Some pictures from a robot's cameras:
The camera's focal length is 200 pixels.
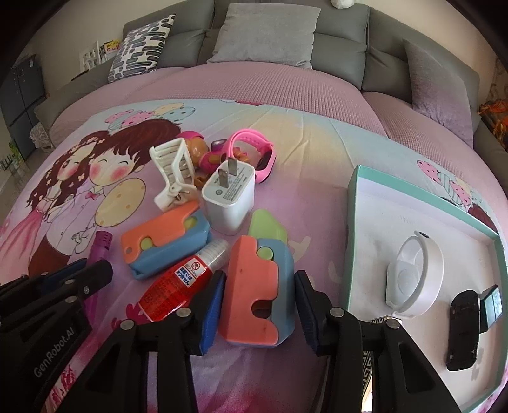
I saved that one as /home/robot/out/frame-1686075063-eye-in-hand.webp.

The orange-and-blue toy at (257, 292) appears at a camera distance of 10.4 cm.
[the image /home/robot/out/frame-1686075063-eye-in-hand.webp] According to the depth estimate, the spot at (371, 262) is 13.4 cm from the camera.
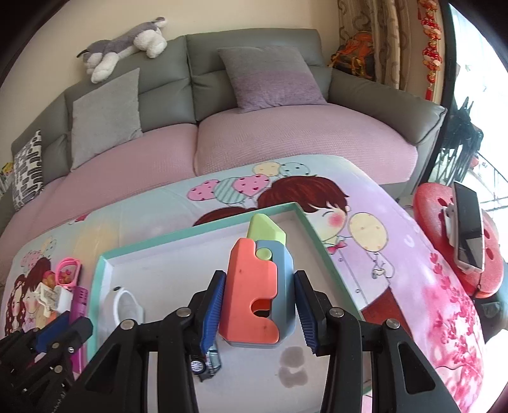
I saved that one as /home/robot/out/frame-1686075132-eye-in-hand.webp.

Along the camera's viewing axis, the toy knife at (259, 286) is 10.8 cm out.
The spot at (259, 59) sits 62.0 cm from the camera.
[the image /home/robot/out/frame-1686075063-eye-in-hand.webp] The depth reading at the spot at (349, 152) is 21.6 cm.
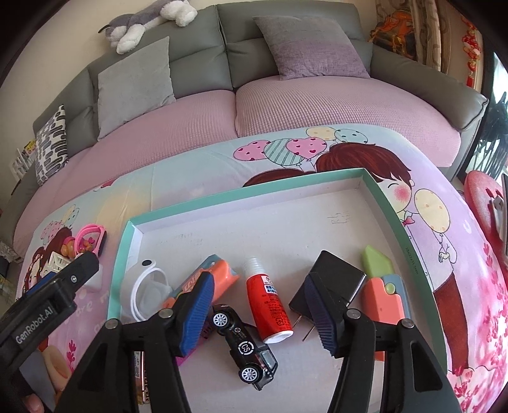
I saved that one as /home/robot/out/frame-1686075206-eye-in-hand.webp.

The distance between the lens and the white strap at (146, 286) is 16.8 cm.
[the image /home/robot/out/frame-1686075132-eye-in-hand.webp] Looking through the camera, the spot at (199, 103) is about 75.9 cm away.
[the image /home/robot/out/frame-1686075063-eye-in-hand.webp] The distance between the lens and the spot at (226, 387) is 8.8 cm.
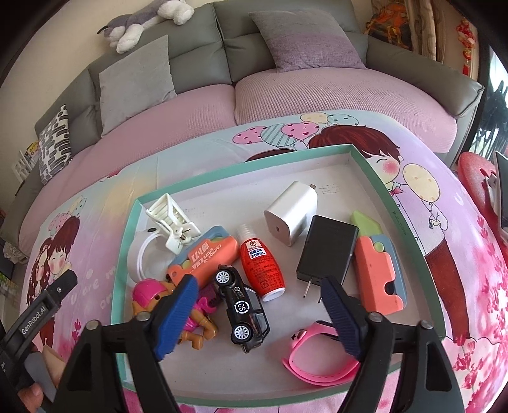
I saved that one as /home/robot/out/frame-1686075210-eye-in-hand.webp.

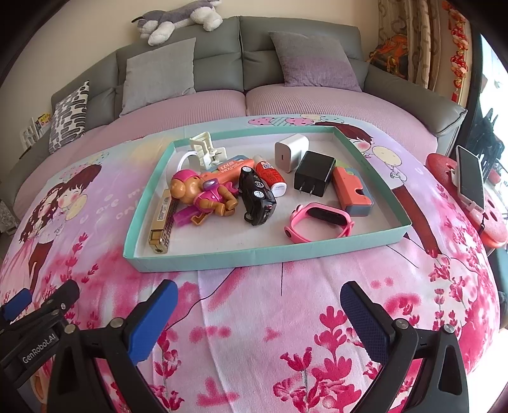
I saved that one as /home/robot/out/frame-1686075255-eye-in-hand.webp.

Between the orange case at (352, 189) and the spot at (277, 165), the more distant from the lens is the spot at (277, 165).
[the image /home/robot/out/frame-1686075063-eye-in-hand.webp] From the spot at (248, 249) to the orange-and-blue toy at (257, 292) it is 2.9 cm.
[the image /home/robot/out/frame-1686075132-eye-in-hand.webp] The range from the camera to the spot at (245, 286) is 10.7 cm.
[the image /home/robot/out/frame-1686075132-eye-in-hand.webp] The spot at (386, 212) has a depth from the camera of 25.8 cm.
